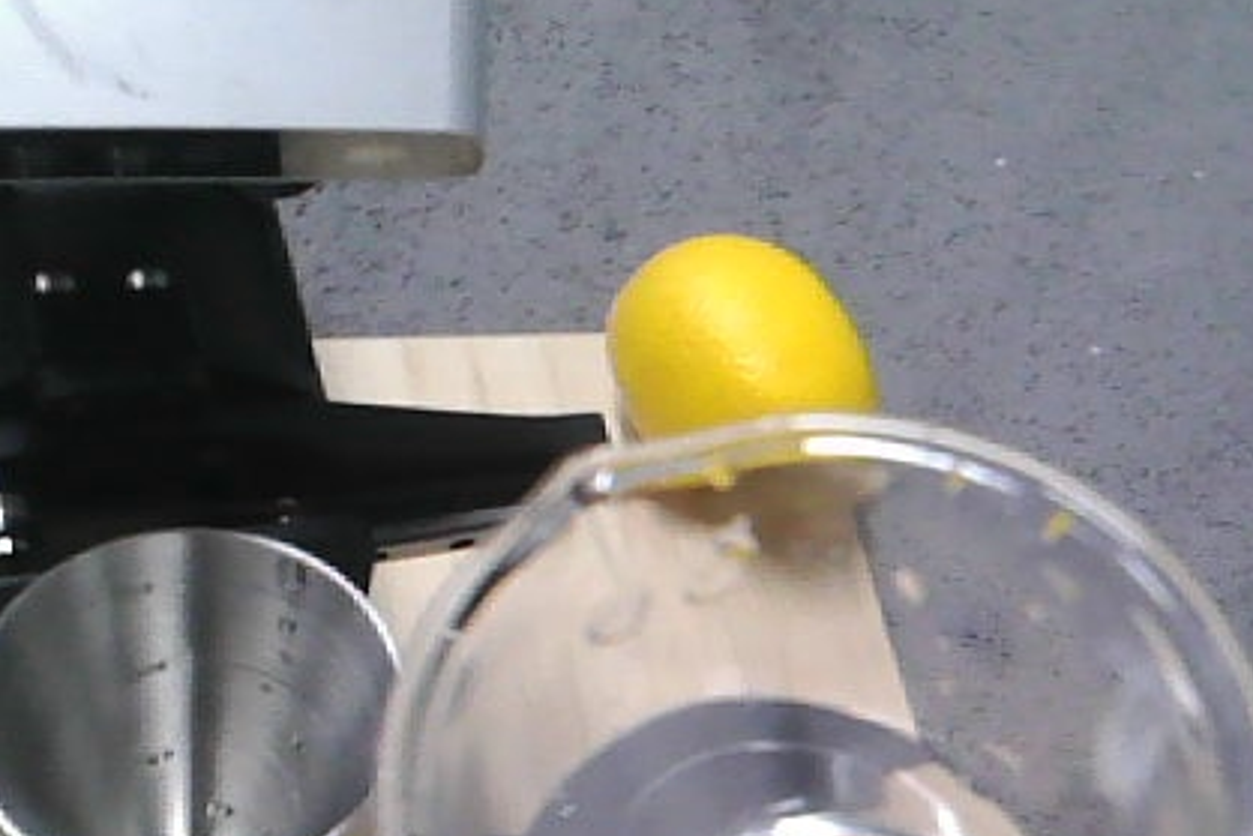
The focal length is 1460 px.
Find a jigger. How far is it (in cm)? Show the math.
Position in the image: (181, 711)
Endpoints: (6, 604), (349, 819)
Size in pixels = √((349 − 6)² + (819 − 604)²) = 405 px
Actual size ≈ 4.7 cm
Distance from the camera = focal length × actual size ÷ size in pixels = 1460 × 4.7 ÷ 405 = 16.9 cm
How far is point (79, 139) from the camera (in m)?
0.160
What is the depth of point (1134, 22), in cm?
66.0
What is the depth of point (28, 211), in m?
0.202
